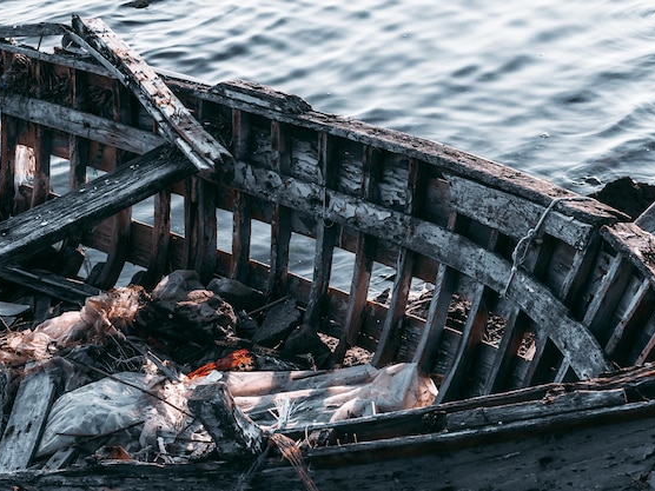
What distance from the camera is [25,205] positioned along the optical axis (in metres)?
8.62

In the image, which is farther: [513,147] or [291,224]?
[513,147]

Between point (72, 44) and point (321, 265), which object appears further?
point (72, 44)

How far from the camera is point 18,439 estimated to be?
5.52 metres

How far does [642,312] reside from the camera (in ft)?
15.0

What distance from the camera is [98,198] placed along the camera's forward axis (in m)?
6.80

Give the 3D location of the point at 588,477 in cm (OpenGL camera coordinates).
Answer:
(108, -96, -400)

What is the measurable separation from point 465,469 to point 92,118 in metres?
4.93

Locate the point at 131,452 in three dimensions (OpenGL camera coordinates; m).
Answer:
(-1.06, -1.12, -5.28)

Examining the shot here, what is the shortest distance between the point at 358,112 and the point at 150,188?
25.8 feet

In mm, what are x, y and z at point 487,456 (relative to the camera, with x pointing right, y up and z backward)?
(659, -871, -4013)

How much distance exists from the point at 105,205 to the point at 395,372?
234 centimetres

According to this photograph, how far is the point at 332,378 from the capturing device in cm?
614

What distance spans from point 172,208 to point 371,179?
5931 mm

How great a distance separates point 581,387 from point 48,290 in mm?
4915

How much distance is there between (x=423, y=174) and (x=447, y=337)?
3.45ft

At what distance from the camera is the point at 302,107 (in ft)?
22.2

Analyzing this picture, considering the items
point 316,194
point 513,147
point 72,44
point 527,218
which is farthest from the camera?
point 513,147

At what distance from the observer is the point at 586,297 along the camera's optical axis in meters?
5.17

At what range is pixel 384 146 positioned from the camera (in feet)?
20.3

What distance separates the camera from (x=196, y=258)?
7.59 m

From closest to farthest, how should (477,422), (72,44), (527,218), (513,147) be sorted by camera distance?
(477,422)
(527,218)
(72,44)
(513,147)

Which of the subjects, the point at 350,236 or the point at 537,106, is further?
the point at 537,106
